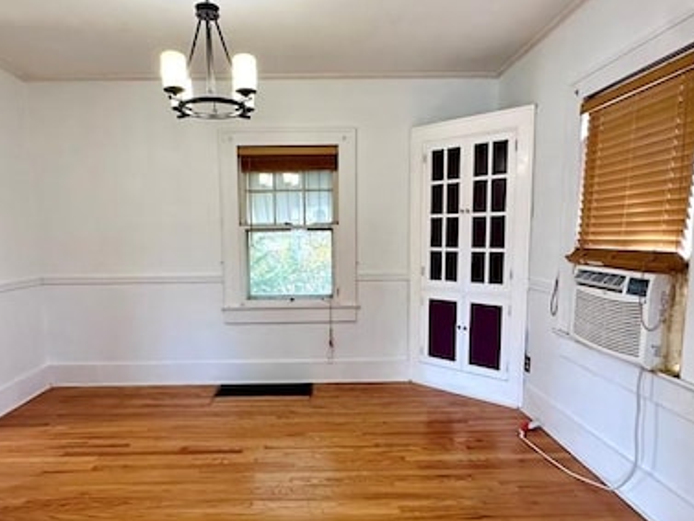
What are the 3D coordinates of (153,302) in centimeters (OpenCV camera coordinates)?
(-173, 39, 397)

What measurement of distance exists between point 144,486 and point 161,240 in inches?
86.7

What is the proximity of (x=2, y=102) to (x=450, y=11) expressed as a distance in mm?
3352

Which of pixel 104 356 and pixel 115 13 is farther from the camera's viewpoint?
pixel 104 356

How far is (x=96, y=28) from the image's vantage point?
2941mm

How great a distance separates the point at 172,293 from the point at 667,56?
3660 mm

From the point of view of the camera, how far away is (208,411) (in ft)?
11.0

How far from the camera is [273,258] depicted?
4.07 meters

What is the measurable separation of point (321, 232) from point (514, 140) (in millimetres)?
1673

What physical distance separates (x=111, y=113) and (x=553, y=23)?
337 cm

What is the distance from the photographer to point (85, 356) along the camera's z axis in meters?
3.93

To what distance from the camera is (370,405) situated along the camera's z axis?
11.5ft

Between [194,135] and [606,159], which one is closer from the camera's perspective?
[606,159]

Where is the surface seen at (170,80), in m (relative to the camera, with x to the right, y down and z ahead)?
(-0.87, -0.87, 2.27)

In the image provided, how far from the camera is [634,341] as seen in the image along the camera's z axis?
2.18 m

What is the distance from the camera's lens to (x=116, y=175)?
152 inches

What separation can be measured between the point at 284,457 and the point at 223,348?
1600 millimetres

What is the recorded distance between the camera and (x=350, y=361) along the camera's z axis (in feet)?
13.5

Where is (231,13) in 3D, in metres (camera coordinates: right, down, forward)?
(-0.70, -1.46, 2.81)

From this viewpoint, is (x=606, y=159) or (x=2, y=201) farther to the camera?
(x=2, y=201)

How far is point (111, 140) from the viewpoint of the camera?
3.85 meters
